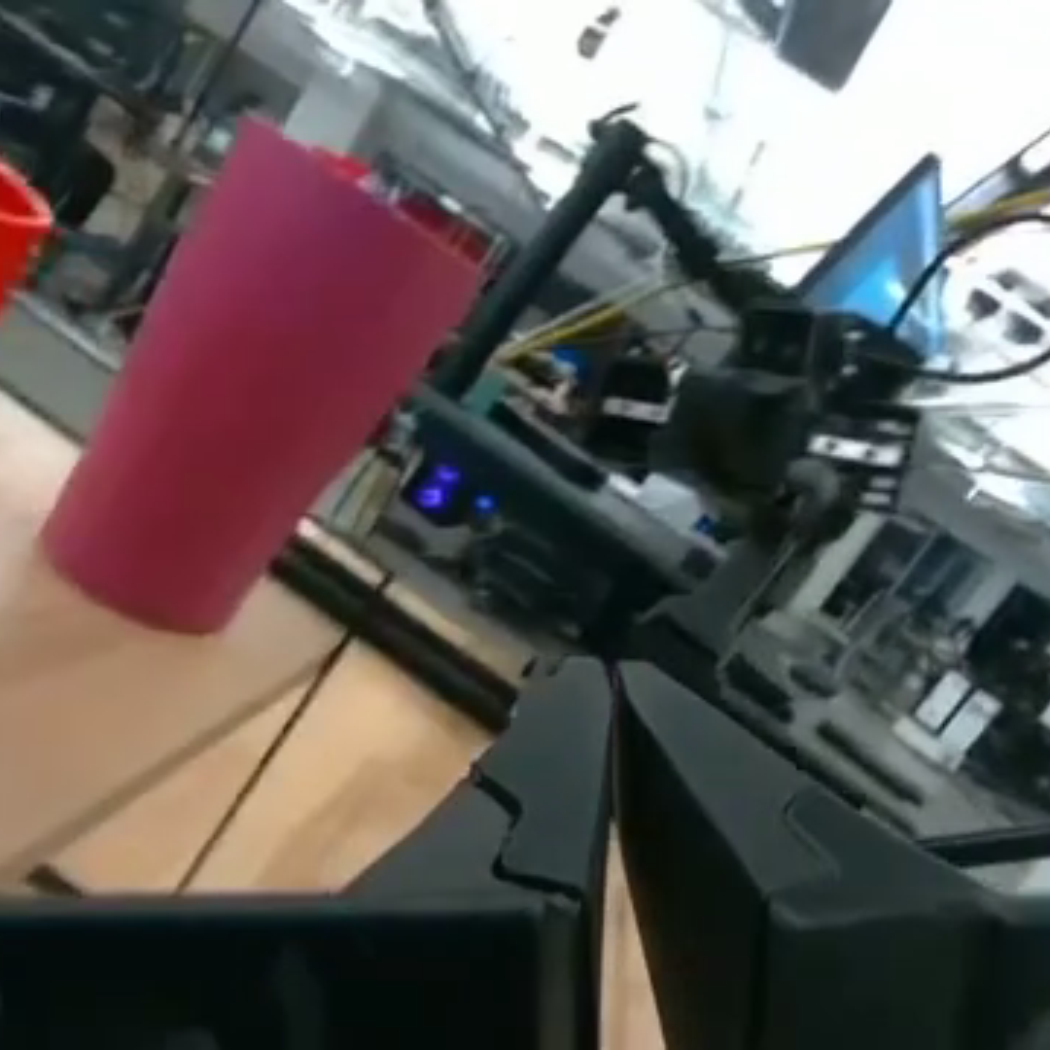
### The tumbler: how wide in cm?
6.8

### Depth of the tumbler from the viewer in cm?
24.1

